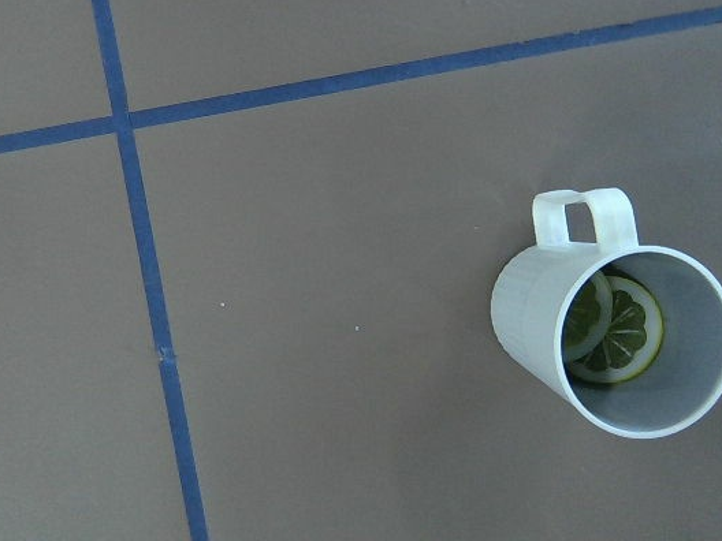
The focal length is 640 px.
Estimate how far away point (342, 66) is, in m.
0.370
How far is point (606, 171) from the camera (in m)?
0.376
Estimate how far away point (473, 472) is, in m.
0.375
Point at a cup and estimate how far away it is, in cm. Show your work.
Pixel: (680, 387)
Endpoints: (552, 388), (667, 249)
Size in pixels = √((667 − 552)² + (388 − 249)²) = 180 px
True size ≈ 8.1 cm
Depth = focal length × true size ÷ size in pixels = 640 × 8.1 ÷ 180 = 28.8 cm
